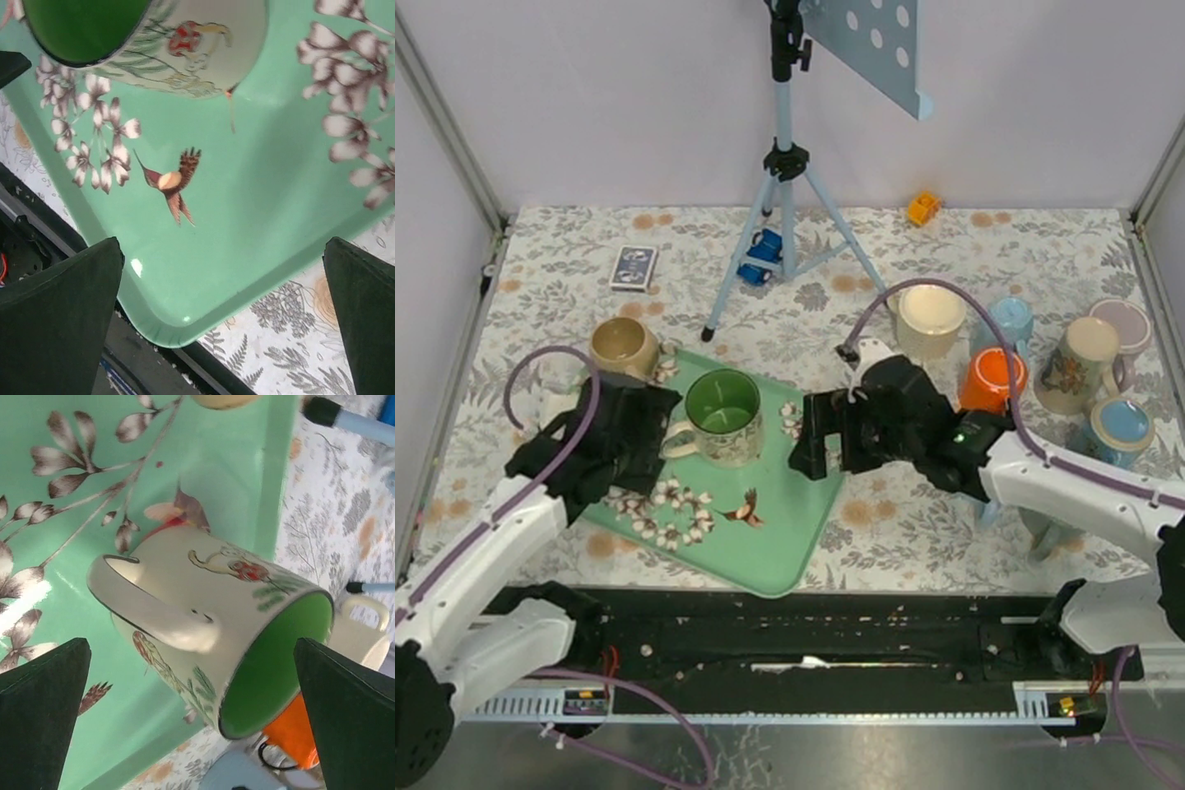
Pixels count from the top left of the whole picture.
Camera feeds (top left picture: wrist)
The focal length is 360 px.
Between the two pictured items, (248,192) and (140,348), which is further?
(140,348)

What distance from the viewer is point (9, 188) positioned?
1.411 feet

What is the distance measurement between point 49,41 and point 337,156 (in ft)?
0.585

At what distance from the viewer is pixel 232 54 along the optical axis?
0.730 ft

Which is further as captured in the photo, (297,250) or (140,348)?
(140,348)

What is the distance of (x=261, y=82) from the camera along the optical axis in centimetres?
24.5

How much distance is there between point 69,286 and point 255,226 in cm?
17.4

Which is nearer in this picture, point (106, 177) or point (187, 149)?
point (187, 149)

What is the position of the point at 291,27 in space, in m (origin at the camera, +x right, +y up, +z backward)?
(0.062, 0.112, -0.230)

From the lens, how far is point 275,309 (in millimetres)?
258

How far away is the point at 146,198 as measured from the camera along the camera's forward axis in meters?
0.310

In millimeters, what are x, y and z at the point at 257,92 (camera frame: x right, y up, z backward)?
(42, 74, -247)

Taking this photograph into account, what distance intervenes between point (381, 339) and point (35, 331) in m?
0.087

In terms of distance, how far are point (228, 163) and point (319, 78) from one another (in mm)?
86

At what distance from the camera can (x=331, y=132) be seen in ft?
0.729

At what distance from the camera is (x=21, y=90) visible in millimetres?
386

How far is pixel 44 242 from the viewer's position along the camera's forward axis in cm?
39.7
